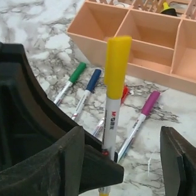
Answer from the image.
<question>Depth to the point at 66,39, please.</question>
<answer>approximately 50.2cm</answer>
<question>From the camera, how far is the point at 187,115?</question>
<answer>approximately 34.6cm</answer>
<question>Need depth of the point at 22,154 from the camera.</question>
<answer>approximately 14.7cm</answer>
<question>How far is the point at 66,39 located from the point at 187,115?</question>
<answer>approximately 28.3cm</answer>
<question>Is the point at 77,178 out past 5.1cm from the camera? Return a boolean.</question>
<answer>true</answer>
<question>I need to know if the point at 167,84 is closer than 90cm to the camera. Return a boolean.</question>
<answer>true</answer>
